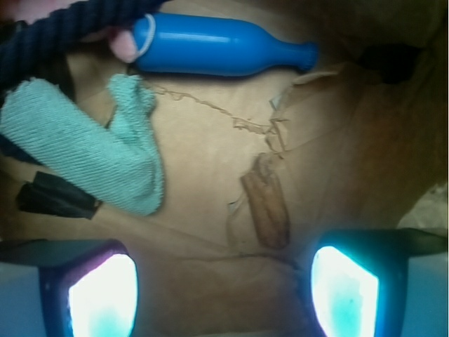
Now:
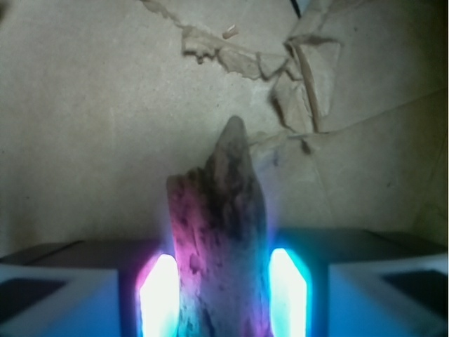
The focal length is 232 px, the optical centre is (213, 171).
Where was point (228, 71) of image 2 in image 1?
[250, 131]
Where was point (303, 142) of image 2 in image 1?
[279, 155]
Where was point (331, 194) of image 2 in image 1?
[291, 173]
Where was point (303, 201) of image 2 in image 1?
[281, 176]
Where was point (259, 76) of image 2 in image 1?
[261, 133]
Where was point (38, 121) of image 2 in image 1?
[183, 154]
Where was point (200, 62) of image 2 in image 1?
[240, 129]
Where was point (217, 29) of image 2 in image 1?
[245, 117]
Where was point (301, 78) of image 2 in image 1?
[276, 133]
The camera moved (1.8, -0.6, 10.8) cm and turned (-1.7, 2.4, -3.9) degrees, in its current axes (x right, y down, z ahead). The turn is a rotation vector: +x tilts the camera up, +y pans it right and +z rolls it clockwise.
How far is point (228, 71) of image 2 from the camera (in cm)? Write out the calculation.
Same point in image 1: (250, 131)
Lens distortion: small
Corrected for the turn = (250, 131) rotated by (1.7, -2.4, 3.9) degrees = (243, 126)
Parallax in y = 126 - 71 = 55 px
Pixels from centre = 126 - 171 = -45 px
Depth = (focal length * move down - pixels from centre * move ahead) / parallax = (232 * (-0.6) - (-45) * 10.8) / 55 = (-139.2 - (-486)) / 55 = 346.8 / 55 = 6.3 cm
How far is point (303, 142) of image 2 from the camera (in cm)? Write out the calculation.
Same point in image 1: (279, 155)
Lens distortion: small
Corrected for the turn = (279, 155) rotated by (1.7, -2.4, 3.9) degrees = (270, 152)
Parallax in x = 270 - 303 = -33 px
Pixels from centre = 270 - 213 = 57 px
Depth = (focal length * move right - pixels from centre * move ahead) / parallax = (232 * 1.8 - 57 * 10.8) / (-33) = (417.6 - 615.6) / (-33) = -198 / (-33) = 6.0 cm
